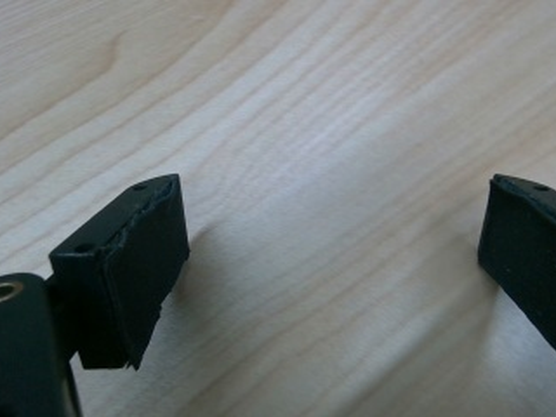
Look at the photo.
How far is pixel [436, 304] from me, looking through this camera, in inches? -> 3.7 in
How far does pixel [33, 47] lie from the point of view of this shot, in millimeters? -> 138 mm
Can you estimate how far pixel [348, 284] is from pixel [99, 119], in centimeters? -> 9.3 cm
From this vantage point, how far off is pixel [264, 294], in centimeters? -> 9.8 cm
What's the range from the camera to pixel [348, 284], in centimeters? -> 9.8 cm
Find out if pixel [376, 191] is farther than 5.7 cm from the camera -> yes
